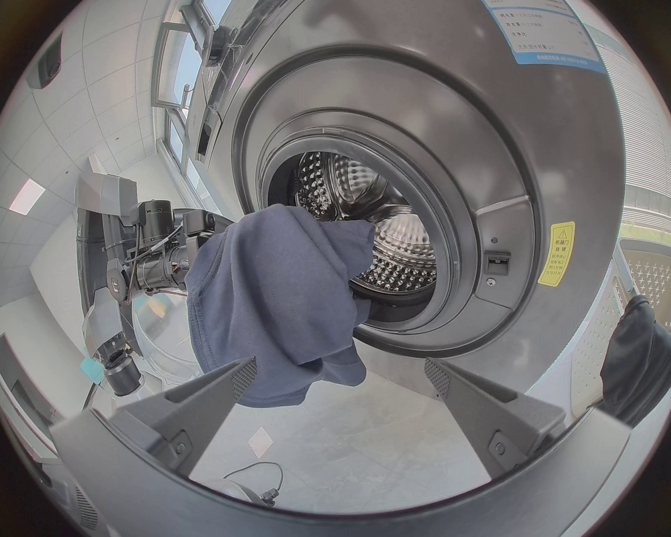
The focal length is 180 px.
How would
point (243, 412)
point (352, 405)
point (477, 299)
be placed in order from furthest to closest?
point (243, 412), point (352, 405), point (477, 299)

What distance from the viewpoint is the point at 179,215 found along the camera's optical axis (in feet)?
0.914

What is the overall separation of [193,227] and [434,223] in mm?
265

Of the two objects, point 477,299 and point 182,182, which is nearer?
point 477,299

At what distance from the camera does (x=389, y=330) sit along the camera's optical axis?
293 mm

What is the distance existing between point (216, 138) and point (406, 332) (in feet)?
1.467

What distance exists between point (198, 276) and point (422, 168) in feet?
0.660

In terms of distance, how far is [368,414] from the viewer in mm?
430

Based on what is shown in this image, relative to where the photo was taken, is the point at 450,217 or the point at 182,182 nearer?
the point at 450,217

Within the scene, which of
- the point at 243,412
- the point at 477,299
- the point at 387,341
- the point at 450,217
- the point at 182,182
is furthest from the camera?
the point at 182,182

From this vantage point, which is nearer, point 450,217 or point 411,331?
point 450,217

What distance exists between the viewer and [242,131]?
0.194 meters

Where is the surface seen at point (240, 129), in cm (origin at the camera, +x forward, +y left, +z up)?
(19.1, 12.9, 18.9)

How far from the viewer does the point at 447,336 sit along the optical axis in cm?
21.2

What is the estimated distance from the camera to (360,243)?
17.2 cm

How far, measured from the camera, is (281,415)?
0.514 meters

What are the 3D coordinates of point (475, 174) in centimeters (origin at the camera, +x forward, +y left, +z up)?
(9.4, -9.4, 6.3)

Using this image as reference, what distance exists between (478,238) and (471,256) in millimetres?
18

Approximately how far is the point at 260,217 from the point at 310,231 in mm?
45

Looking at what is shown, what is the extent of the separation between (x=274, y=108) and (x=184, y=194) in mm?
3682

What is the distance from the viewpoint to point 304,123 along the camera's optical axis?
14.7 cm

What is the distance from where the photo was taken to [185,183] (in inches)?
94.77

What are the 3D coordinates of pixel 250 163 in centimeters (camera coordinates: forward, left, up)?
(23.8, 13.0, 16.0)
